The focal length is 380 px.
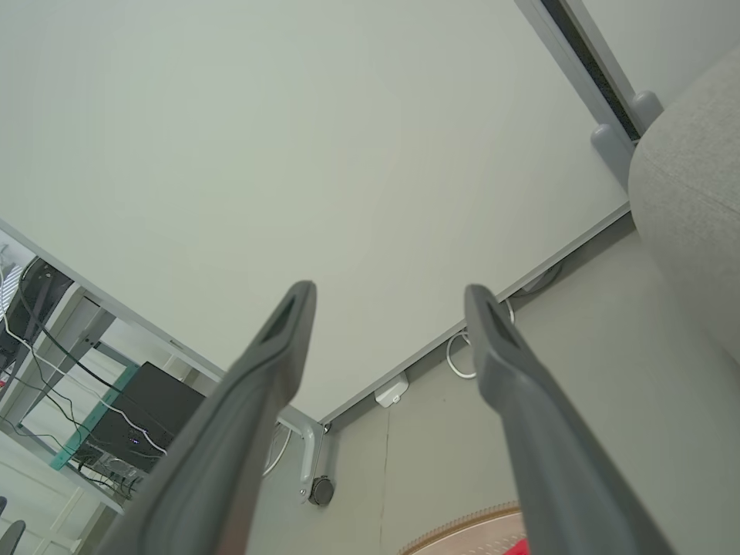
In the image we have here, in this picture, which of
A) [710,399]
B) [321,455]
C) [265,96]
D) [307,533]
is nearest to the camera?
[710,399]

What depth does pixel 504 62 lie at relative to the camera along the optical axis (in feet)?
1.926

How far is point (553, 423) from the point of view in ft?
0.212

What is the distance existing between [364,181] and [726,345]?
0.567 m

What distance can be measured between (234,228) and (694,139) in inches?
28.41

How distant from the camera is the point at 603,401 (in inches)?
22.39

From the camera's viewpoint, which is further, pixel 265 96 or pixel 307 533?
pixel 307 533

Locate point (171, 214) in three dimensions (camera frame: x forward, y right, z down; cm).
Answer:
(75.8, -39.0, -12.4)

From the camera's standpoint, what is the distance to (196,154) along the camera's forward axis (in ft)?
2.276

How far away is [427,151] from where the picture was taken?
667mm

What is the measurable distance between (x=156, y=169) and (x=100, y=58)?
0.190 metres

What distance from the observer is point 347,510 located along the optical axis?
858 millimetres

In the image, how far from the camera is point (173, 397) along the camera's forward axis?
7.105 ft

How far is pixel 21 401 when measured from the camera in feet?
4.008

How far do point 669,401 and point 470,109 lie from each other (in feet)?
1.776

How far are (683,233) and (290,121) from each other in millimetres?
587

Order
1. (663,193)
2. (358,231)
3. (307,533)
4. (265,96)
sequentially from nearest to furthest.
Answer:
1. (663,193)
2. (265,96)
3. (358,231)
4. (307,533)

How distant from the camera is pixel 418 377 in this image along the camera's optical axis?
0.979 metres

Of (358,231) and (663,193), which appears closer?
(663,193)

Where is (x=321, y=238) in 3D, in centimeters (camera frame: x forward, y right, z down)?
(76.8, -9.8, -7.9)

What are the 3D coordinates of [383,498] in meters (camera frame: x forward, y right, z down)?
(0.796, 0.028, 0.470)

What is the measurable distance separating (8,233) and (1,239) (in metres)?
0.503

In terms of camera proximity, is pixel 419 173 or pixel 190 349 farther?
pixel 190 349
